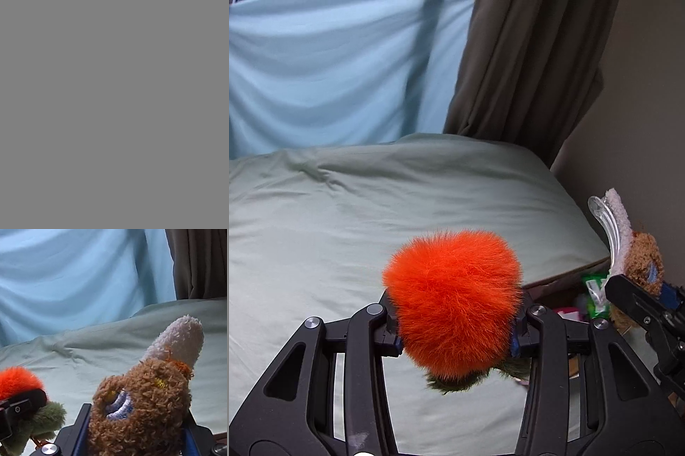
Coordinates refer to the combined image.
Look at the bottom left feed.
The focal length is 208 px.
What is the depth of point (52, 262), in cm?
75.7
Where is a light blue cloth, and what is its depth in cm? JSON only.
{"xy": [66, 269], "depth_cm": 78.0}
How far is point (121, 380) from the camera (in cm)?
10.8
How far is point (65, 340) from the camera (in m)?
0.630
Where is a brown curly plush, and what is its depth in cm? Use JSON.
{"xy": [140, 423], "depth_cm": 9.2}
